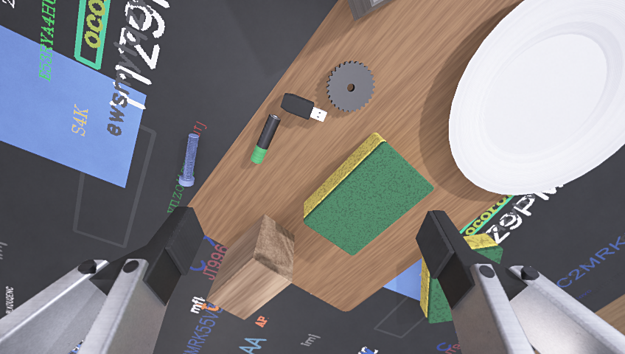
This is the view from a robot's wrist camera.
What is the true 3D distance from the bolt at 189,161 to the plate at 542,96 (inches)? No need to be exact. 12 inches
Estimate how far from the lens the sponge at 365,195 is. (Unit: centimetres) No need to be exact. 20 centimetres
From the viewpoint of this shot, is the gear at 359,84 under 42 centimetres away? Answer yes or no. yes
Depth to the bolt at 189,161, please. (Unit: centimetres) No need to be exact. 20 centimetres
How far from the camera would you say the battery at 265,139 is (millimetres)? 196 millimetres
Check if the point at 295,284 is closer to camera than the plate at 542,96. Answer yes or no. no
